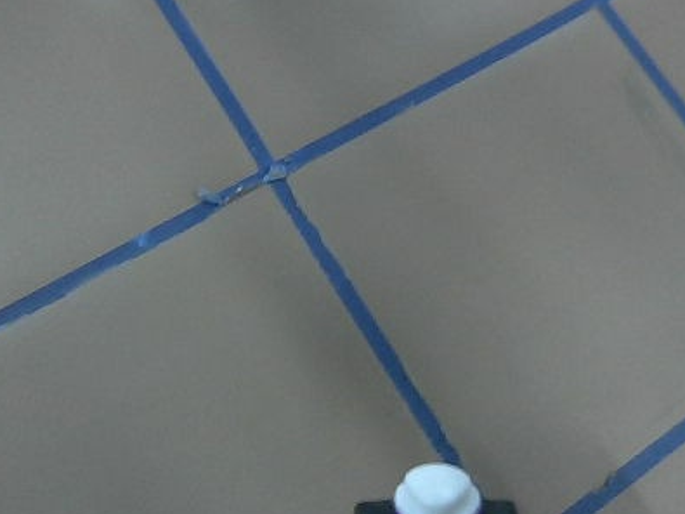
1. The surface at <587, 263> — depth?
I'd estimate 17.9 in.
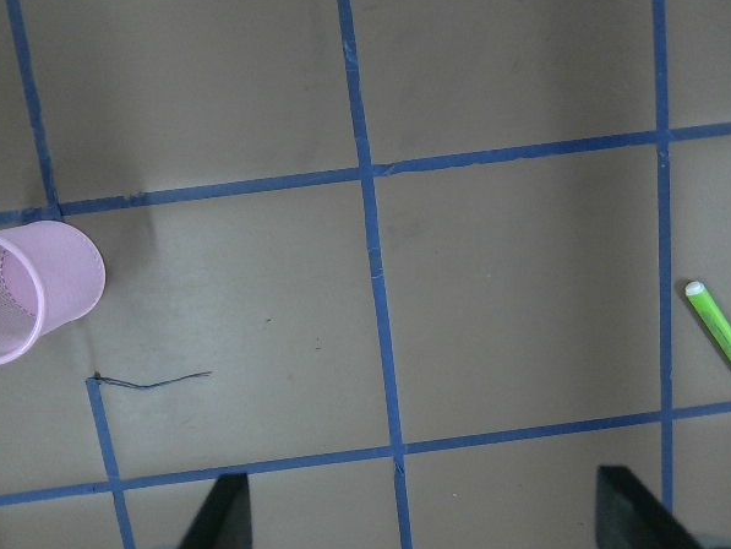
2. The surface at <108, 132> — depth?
I'd estimate 17.4 in.
